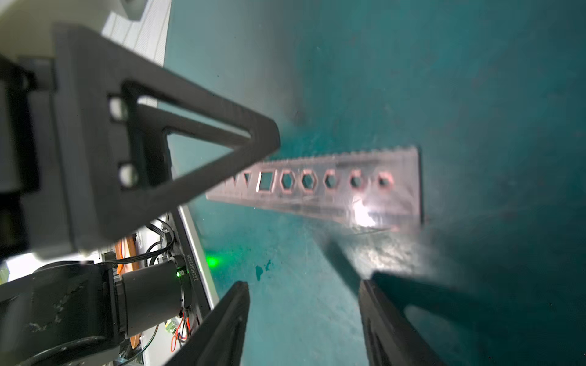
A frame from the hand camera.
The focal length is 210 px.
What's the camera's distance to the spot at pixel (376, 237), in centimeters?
9.8 cm.
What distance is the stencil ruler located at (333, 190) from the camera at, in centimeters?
11.4 cm.
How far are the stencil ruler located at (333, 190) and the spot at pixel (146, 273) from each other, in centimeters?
24.5 cm.
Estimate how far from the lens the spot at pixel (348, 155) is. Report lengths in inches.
4.2 in.
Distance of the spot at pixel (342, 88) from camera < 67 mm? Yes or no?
No.
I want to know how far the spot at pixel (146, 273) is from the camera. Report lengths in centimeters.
23.3 cm.
